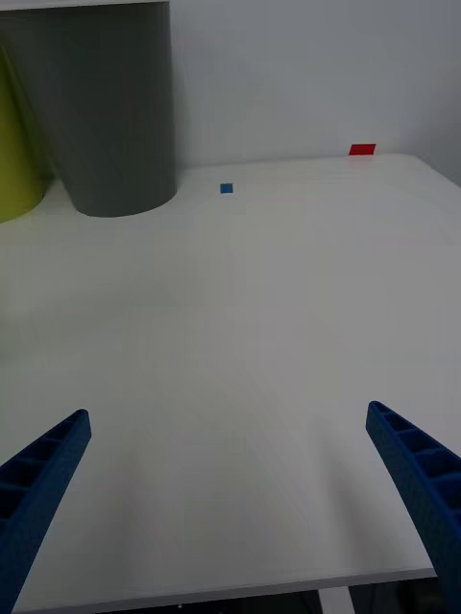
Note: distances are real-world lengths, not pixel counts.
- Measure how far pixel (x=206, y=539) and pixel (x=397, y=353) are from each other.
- 19.3 cm
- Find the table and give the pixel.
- (x=251, y=316)
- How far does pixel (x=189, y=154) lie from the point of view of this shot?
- 64.3 cm
